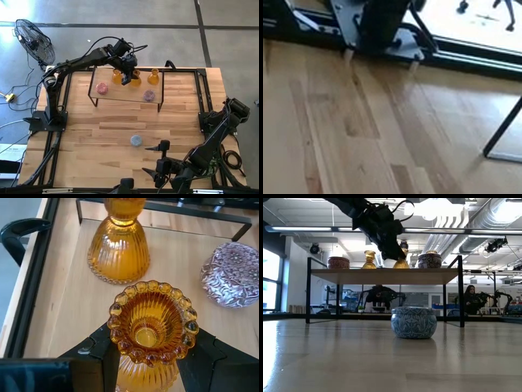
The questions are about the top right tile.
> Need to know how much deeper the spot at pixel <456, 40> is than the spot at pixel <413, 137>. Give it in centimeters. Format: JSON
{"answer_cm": 23.8}
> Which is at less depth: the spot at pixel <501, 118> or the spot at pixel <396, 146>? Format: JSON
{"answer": "spot at pixel <396, 146>"}
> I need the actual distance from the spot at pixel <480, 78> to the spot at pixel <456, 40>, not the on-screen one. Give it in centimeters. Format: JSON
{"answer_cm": 8.7}
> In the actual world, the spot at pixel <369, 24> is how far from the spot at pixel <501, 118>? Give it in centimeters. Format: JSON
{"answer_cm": 23.8}
